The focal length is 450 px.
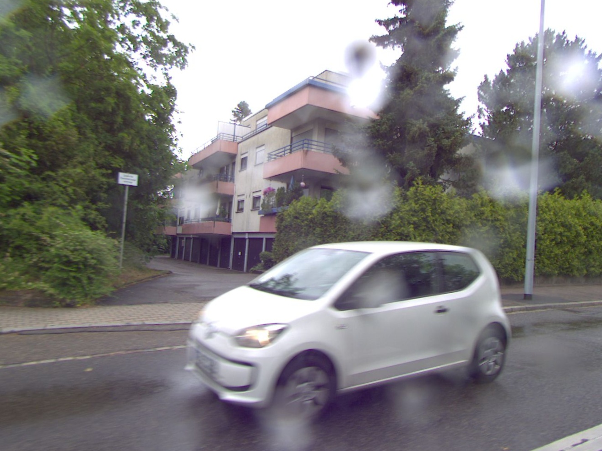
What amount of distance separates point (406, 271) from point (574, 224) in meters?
15.6

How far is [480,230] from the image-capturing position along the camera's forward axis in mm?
14124

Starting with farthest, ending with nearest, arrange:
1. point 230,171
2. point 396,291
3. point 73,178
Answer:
point 230,171 → point 73,178 → point 396,291

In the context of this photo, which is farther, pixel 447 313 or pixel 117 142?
pixel 117 142

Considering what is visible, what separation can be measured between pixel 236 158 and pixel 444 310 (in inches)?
1104

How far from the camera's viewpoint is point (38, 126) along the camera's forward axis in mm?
9585

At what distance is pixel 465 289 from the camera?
478 centimetres

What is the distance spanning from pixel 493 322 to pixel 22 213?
27.9ft

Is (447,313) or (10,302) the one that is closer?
(447,313)

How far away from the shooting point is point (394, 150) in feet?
49.0

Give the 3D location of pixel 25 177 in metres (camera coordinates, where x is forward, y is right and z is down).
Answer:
(9.75, -6.05, -1.01)

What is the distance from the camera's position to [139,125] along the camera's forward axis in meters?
12.8

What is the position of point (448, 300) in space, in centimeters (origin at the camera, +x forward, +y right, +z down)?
(460, 149, 73)

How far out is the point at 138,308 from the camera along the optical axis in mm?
7969

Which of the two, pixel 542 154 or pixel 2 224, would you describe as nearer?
pixel 2 224

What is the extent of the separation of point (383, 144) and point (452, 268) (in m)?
10.7

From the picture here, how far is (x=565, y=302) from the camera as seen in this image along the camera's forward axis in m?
11.8

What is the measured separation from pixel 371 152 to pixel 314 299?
12.0 meters

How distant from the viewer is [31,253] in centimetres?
841

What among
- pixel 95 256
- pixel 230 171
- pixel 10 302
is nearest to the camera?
pixel 10 302

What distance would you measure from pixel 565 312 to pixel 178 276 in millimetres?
9814

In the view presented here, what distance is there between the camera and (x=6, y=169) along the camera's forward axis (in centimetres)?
944

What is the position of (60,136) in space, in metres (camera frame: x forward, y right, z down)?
(10.18, -5.49, -1.95)
